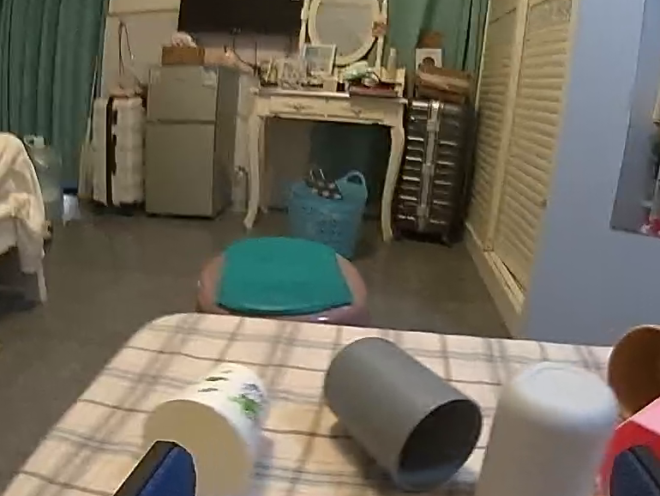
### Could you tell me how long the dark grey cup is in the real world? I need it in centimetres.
about 12 centimeters

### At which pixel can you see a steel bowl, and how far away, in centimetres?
I can't answer that: there isn't a steel bowl in the photo.

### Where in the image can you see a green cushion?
(284, 284)

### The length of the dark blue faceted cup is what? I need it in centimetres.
This photo doesn't show any dark blue faceted cup.

